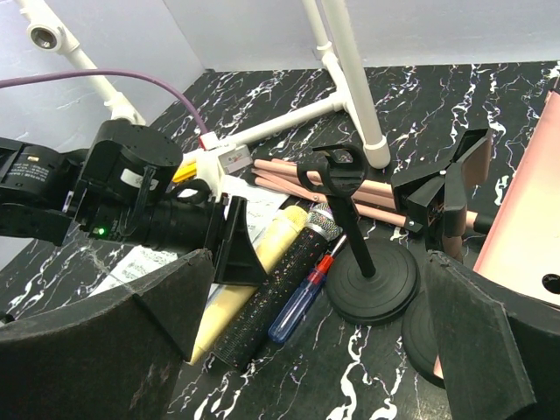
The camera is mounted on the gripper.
**Based on this wrist cam shot, is the black grey-headed microphone located at 240,340 left of where the TCP is now? Answer yes or no.**
Yes.

**Should the hand be moved left or right to match up with the yellow microphone located at 283,229?**
left

**what depth is the black grey-headed microphone located at 240,340 at
Measure in cm. Leave out the unit.**
42.3

**fingertips to the yellow microphone located at 283,229, forward component along the tool axis only (cm)? Leave out the unit.**
22.4

